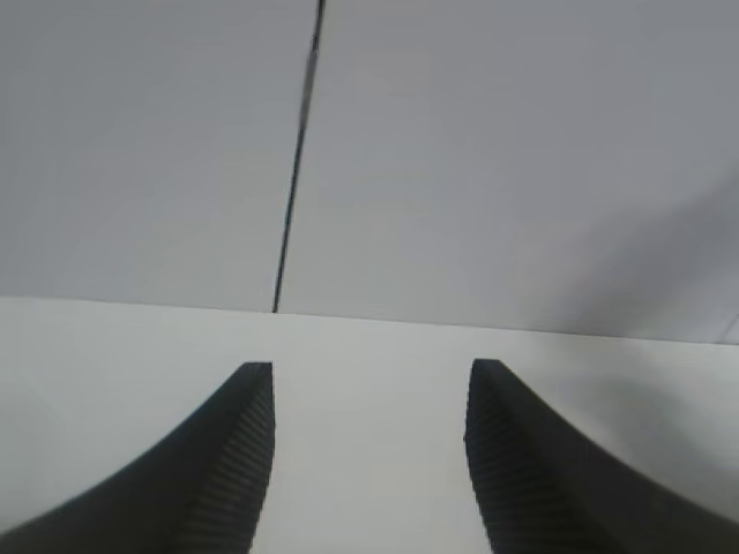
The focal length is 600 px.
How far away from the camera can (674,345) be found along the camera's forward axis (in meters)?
0.524

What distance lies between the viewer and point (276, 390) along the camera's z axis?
0.387m

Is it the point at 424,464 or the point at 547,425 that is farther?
the point at 424,464

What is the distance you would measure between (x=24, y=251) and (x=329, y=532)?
273 millimetres

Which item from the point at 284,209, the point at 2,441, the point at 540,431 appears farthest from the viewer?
the point at 284,209

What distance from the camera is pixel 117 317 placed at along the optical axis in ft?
1.383

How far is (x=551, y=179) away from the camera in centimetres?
41.8

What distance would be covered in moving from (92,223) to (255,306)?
0.124 m

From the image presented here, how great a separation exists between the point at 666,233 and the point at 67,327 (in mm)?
442

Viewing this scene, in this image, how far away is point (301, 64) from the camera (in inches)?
13.76

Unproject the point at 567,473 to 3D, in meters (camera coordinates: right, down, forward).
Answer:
(0.025, 0.028, 0.078)

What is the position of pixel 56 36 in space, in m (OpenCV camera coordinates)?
(-0.174, -0.122, 0.326)

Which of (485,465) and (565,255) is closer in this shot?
(485,465)

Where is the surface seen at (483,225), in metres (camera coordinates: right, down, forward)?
(0.077, -0.026, 0.431)

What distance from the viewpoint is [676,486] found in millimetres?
376

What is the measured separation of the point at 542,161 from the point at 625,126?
0.059 m

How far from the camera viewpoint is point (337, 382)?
404 millimetres

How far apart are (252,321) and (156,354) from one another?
0.072 m

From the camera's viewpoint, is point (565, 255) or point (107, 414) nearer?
point (107, 414)

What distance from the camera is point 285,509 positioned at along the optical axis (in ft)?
1.025

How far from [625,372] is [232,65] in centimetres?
36.8

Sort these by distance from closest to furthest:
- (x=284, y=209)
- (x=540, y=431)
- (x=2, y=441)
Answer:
1. (x=540, y=431)
2. (x=2, y=441)
3. (x=284, y=209)

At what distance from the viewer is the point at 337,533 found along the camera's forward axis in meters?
0.306
